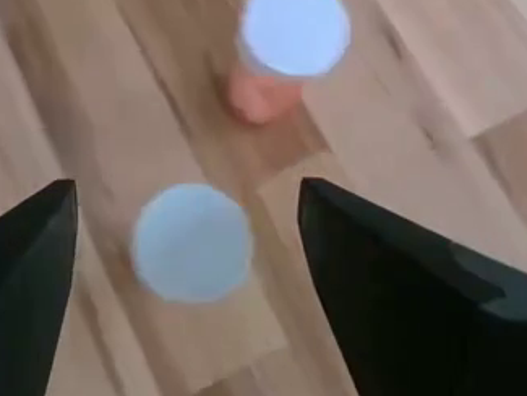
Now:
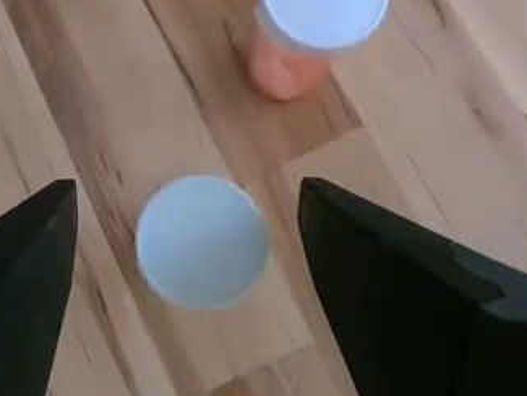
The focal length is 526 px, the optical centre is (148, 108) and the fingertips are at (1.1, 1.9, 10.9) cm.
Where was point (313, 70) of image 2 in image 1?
[285, 96]
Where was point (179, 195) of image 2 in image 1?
[172, 202]
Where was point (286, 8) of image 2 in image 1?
[262, 42]
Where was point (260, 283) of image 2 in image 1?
[240, 286]
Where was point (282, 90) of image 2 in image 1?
[258, 114]
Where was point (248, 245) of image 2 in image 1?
[235, 249]
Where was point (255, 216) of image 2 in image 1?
[240, 224]
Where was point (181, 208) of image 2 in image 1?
[175, 213]
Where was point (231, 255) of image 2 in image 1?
[219, 254]
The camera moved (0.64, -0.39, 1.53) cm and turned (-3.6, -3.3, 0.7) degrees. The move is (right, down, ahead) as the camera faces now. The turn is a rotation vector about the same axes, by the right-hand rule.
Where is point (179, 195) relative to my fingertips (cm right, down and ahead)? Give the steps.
Same point in image 1: (172, 202)
Lens distortion: small
With the camera's turn undone = (172, 202) rotated by (3.6, 3.3, -0.7) degrees = (203, 168)
Disparity in y = 168 - 195 = -27 px
Pixels from centre = 168 - 108 = 60 px
Depth = (focal length · move down - pixels from centre · move ahead) / disparity = (526 · (-0.39) - 60 · 1.53) / (-27) = (-205.14 - 91.8) / (-27) = -296.94 / (-27) = 11.0 cm
Right of the camera = (x - centre x) · depth / focal length = (179 - 148) · 11.0 / 526 = 0.6 cm
Down from the camera = (y - centre y) · depth / focal length = (195 - 108) · 11.0 / 526 = 1.8 cm
Offset = (right, down, depth) - fingertips = (0.6, 1.8, 11.0) - (1.1, 1.9, 10.9) = (-0.5, -0.1, 0.1) cm
Would the fingertips close on that exact spot? yes
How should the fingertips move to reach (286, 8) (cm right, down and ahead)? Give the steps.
Same point in image 1: (262, 42)
Lens distortion: small, but the point shifts too little to triangulate reliably
Estimated depth ≈ 10.8 cm
Right of the camera = (x - centre x) · depth / focal length = (286 - 148) · 10.8 / 526 = 2.8 cm
Down from the camera = (y - centre y) · depth / focal length = (8 - 108) · 10.8 / 526 = -2.1 cm
Offset = (right, down, depth) - fingertips = (2.8, -2.1, 10.8) - (1.1, 1.9, 10.9) = (1.7, -4.0, -0.1) cm
Would the fingertips close on that exact spot? no
